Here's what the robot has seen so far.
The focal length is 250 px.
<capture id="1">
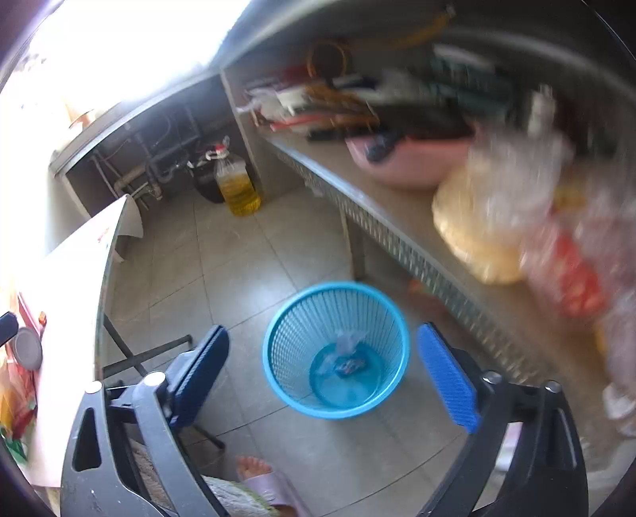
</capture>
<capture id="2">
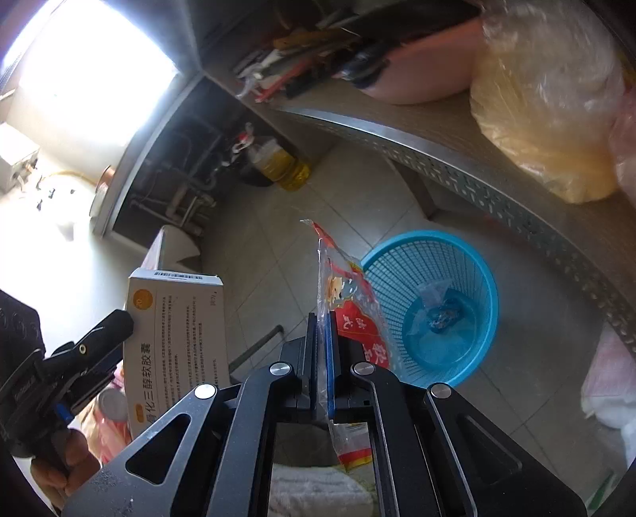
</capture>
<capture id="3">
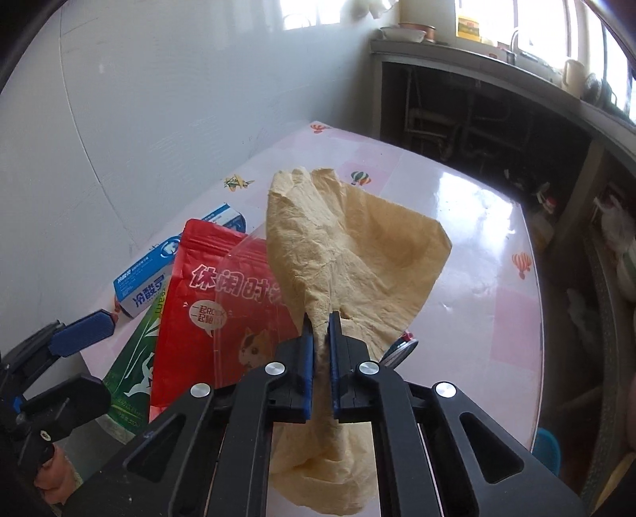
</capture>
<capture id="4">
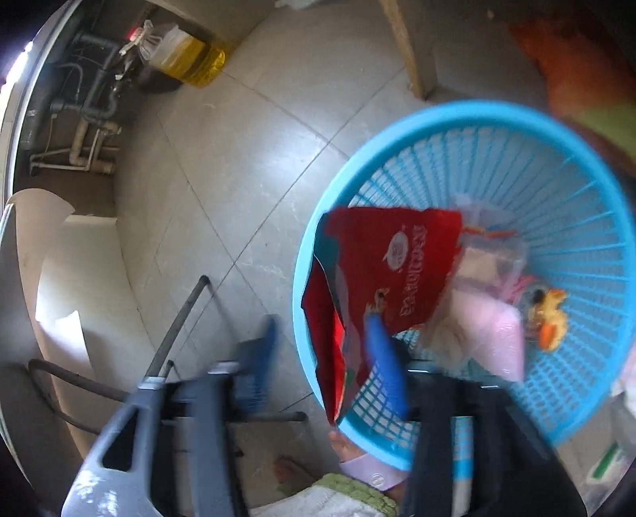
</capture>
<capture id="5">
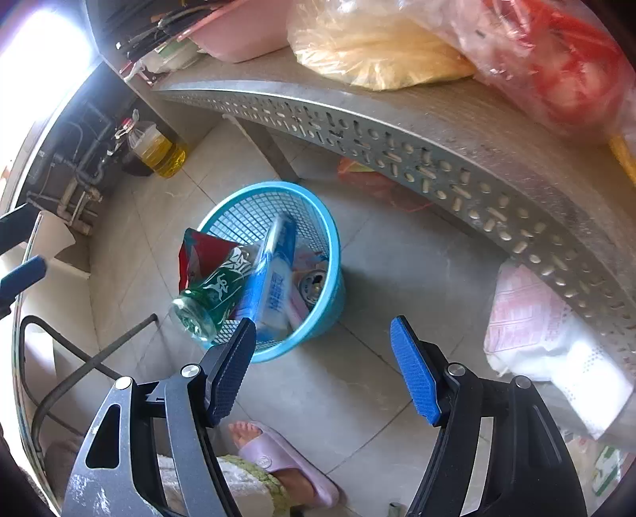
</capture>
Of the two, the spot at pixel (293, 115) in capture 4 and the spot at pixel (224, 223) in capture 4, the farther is the spot at pixel (224, 223) in capture 4.
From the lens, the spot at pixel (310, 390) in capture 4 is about 412 millimeters away.
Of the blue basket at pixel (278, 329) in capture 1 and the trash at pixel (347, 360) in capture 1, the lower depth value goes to the blue basket.
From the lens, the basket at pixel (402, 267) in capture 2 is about 465 millimeters away.
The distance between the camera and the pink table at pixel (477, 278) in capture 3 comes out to 253 millimeters.
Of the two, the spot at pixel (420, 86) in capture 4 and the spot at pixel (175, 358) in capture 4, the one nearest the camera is the spot at pixel (420, 86) in capture 4.
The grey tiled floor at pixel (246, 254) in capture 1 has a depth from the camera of 914 millimeters.
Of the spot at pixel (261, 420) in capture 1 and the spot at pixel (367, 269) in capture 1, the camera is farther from the spot at pixel (367, 269) in capture 1.
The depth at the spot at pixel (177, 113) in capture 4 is 649 millimeters.
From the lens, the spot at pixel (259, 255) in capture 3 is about 229 millimeters away.
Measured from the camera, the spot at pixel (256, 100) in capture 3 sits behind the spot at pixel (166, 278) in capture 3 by 210 millimeters.
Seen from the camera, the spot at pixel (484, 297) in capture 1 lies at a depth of 229 millimeters.
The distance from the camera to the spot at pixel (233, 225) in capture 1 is 1066 millimeters.
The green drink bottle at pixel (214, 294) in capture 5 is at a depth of 284 millimeters.
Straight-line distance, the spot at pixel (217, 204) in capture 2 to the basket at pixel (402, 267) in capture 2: 1510 millimeters.
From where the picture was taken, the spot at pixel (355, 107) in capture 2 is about 344 millimeters away.
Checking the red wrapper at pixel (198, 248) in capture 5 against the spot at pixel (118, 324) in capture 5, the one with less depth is the red wrapper at pixel (198, 248) in capture 5.
